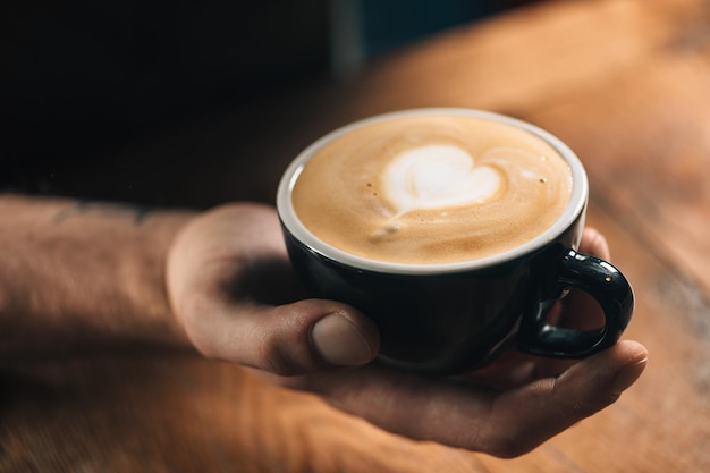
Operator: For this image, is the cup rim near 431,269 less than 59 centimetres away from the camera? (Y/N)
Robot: Y
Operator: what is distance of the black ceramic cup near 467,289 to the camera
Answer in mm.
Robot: The black ceramic cup near 467,289 sits about 347 millimetres away.
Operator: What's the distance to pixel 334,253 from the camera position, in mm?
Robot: I'd estimate 358 millimetres.
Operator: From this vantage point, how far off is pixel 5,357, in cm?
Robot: Estimated at 47.5 centimetres.
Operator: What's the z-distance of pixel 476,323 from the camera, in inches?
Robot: Maybe 14.3 inches.
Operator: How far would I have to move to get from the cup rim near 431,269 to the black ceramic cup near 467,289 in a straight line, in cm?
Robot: Around 1.5 centimetres, point to point.
